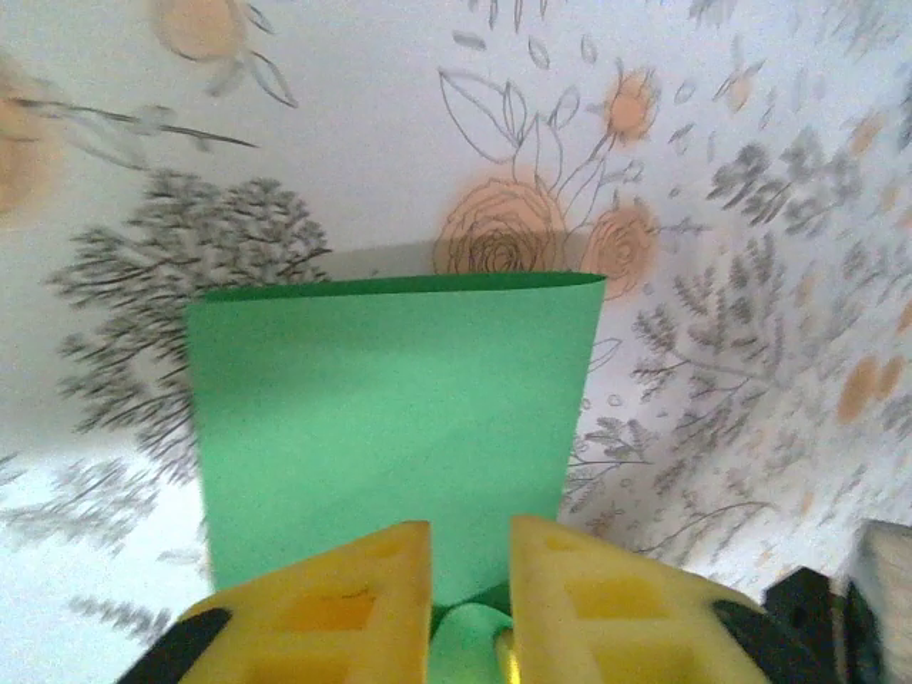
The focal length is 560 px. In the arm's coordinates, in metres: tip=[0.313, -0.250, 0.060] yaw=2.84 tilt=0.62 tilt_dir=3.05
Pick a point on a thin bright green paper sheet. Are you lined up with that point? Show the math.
Thin bright green paper sheet: at (362, 406)
Spot straight below the gripper: (366, 448)
Error right in the image ≈ -0.001 m
Error up in the image ≈ 0.011 m
Image right, in the arm's axes = (cos(yaw), sin(yaw)) = (cos(2.84), sin(2.84)) = (-0.955, 0.297)
Image up, in the arm's axes = (-sin(yaw), cos(yaw)) = (-0.297, -0.955)
Move = error right * image right + error up * image up = -0.001 * (-0.955, 0.297) + 0.011 * (-0.297, -0.955) = (-0.002, -0.011) m
New position = tip + move = (0.313, -0.250) + (-0.002, -0.011) = (0.311, -0.261) m
Length of the move = sqrt((-0.002)^2 + (-0.011)^2) = 0.011 m
Lined up (within 0.02 m)? 0.011 < 0.02, so yes
